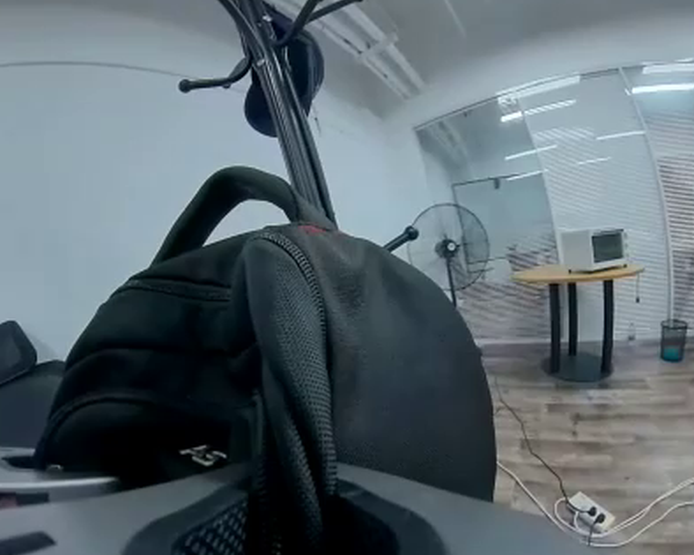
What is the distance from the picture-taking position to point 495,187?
107.64 inches

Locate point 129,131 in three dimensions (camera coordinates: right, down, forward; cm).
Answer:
(-81.4, -63.2, 80.6)

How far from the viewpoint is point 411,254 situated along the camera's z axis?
8.702 ft

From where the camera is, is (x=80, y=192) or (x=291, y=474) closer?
(x=291, y=474)

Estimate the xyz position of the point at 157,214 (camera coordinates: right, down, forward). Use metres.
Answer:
(-0.695, -0.271, 0.855)

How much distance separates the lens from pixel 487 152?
2.683 m

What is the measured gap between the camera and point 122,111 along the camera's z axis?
78.6cm

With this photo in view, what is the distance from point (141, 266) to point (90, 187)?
1.134 feet

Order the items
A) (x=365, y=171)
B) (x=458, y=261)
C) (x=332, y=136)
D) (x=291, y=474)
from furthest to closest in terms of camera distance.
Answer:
(x=458, y=261) → (x=365, y=171) → (x=332, y=136) → (x=291, y=474)

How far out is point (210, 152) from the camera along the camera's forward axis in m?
1.108

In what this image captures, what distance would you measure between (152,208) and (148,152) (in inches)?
10.01

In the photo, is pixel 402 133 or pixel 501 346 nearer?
pixel 501 346

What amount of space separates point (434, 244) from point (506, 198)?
96.9 cm

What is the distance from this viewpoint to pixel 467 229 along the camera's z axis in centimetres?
266.5

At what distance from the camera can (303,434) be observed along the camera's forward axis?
83 millimetres

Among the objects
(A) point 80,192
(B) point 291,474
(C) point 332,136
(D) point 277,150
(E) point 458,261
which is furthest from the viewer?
(E) point 458,261

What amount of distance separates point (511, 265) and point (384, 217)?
4.950 feet

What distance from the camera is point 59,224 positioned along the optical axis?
1.840 ft

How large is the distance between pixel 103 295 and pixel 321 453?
37.46 inches

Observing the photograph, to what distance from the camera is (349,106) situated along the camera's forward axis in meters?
2.350

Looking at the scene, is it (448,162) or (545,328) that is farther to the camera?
(448,162)

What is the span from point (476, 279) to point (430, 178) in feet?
3.907

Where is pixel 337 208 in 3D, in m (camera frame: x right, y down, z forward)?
(-0.060, -0.472, 1.845)
